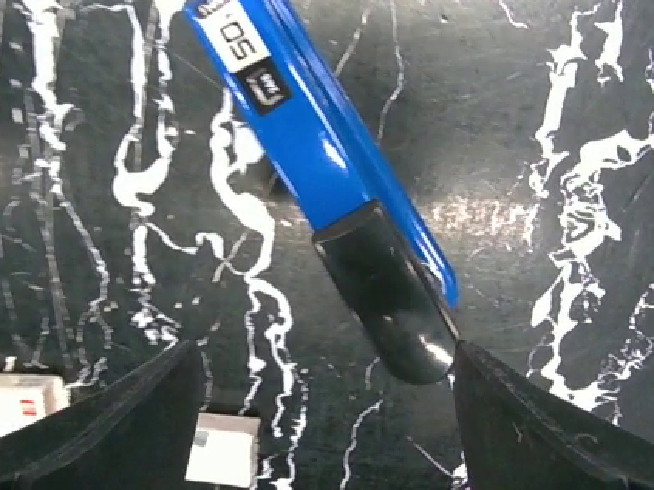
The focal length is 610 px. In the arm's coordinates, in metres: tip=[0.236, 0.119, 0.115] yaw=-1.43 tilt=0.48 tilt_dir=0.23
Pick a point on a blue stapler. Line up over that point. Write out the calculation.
Blue stapler: pixel (390, 271)
Where the gripper would land: (333, 280)
Offset right in the image: about 0.018 m
Offset up in the image: about 0.005 m
Image right, in the arm's axes = (cos(yaw), sin(yaw)) = (cos(-1.43), sin(-1.43)) = (0.140, -0.990)
Image up, in the arm's axes = (-sin(yaw), cos(yaw)) = (0.990, 0.140)
Move = offset right * image right + offset up * image up = 0.018 * (0.140, -0.990) + 0.005 * (0.990, 0.140) = (0.007, -0.017) m
New position = tip + move = (0.236, 0.119) + (0.007, -0.017) = (0.243, 0.102) m
Distance to move = sqrt(0.007^2 + (-0.017)^2) = 0.018 m
Lined up before moving (within 0.02 m)? 0.018 < 0.02, so yes
